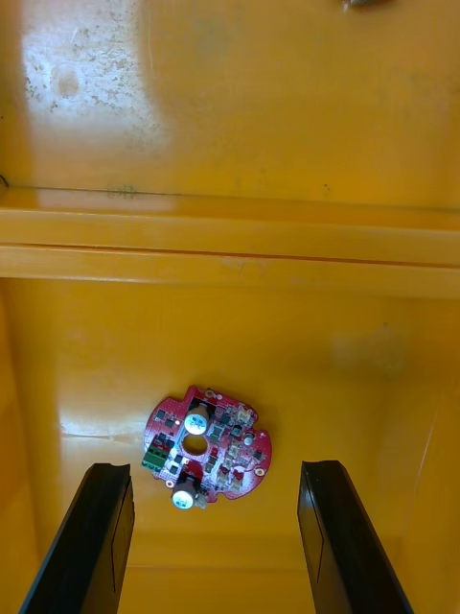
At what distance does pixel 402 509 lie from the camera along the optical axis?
0.30 meters

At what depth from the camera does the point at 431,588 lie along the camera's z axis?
0.28 m

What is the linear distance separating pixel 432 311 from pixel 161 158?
0.20 meters

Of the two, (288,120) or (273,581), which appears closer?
(288,120)

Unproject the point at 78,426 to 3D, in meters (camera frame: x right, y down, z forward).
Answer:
(-0.104, 0.094, 0.274)

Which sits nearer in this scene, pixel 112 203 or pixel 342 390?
pixel 112 203

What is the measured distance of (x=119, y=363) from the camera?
0.26 metres

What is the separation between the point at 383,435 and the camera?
279 millimetres

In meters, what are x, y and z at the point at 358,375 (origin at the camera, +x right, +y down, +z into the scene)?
(0.096, 0.054, 0.262)

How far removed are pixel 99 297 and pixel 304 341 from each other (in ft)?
0.45

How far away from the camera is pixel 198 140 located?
0.21 m

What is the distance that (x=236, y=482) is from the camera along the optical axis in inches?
10.60

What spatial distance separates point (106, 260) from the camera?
168 millimetres

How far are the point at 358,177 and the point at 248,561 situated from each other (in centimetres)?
31.6

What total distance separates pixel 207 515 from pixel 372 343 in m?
0.19

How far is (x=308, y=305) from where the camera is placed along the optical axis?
0.804ft

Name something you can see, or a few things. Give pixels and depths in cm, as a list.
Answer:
- round circuit board (231, 452): 26.2 cm

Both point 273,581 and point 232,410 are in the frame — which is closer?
point 232,410
